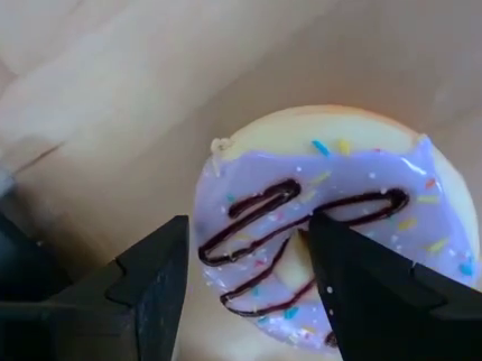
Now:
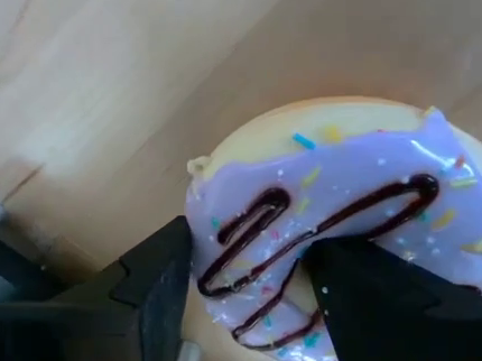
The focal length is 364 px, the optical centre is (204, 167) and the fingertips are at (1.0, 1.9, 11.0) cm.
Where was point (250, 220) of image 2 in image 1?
[261, 201]
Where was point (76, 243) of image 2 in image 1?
[79, 223]
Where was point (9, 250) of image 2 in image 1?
[10, 222]
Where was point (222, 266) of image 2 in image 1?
[226, 236]
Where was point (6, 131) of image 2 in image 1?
[33, 107]
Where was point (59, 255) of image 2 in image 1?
[59, 232]
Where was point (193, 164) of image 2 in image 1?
[217, 143]
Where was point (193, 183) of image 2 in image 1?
[211, 160]
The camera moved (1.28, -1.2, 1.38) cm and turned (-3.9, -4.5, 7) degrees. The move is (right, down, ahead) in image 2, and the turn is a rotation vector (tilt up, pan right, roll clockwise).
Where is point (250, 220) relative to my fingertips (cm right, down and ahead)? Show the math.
Same point in image 1: (261, 201)
Lens distortion: small
With the camera's turn undone = (261, 201) rotated by (3.9, 4.5, -7) degrees = (293, 167)
Parallax in y = 167 − 220 = -53 px
Pixels from centre = 167 − 167 = 0 px
Depth = (focal length × move down − pixels from centre × move ahead) / parallax = (364 × (-1.2) − 0 × 1.38) / (-53) = (-436.8 − 0) / (-53) = -436.8 / (-53) = 8.2 cm
Right of the camera = (x − centre x) × depth / focal length = (250 − 204) × 8.2 / 364 = 1.0 cm
Down from the camera = (y − centre y) × depth / focal length = (220 − 167) × 8.2 / 364 = 1.2 cm
From the fingertips = (right, down, depth) − fingertips = (1.0, 1.2, 8.2) − (1.0, 1.9, 11.0) = (0.0, -0.7, -2.8) cm
Between the fingers? maybe
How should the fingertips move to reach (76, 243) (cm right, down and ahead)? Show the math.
Same point in image 1: (79, 223)
Lens distortion: small
With the camera's turn undone = (79, 223) rotated by (3.9, 4.5, -7) degrees = (117, 210)
Parallax in x = 117 − 76 = 41 px
Pixels from centre = 117 − 204 = -87 px
Depth = (focal length × move right − pixels from centre × move ahead) / parallax = (364 × 1.28 − (-87) × 1.38) / 41 = (465.92 − (-120.06)) / 41 = 585.98 / 41 = 14.3 cm
Right of the camera = (x − centre x) × depth / focal length = (76 − 204) × 14.3 / 364 = -5.0 cm
Down from the camera = (y − centre y) × depth / focal length = (243 − 167) × 14.3 / 364 = 3.0 cm
From the fingertips = (right, down, depth) − fingertips = (-5.0, 3.0, 14.3) − (1.0, 1.9, 11.0) = (-6.0, 1.1, 3.3) cm
Between the fingers? no
